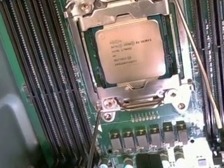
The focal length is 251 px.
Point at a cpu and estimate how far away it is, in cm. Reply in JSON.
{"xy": [131, 50], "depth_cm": 16.6}
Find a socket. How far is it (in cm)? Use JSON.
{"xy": [89, 53], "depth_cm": 17.5}
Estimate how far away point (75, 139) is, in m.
0.198
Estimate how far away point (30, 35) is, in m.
0.171
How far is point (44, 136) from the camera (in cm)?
20.3
